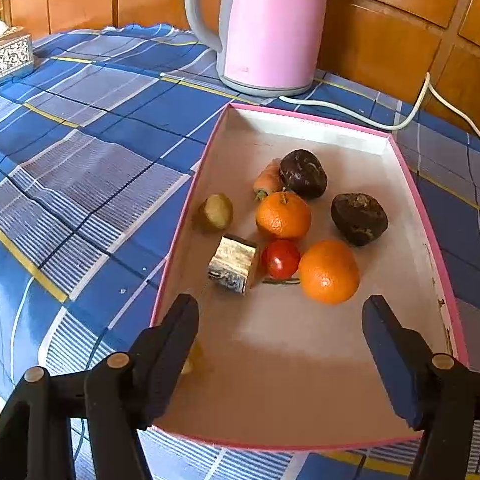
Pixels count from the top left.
### Judging from the image, how far is the orange @ 327,269 from the pink-rimmed tray @ 285,375? [millimeters] Leave out the unit.
66

### what is distance of the blue plaid bedspread @ 55,186 to the camera
[millimeters] Leave out the unit.
221

### For my lab report, what is the width of the orange @ 327,269? [millimeters] Leave out the unit.
36

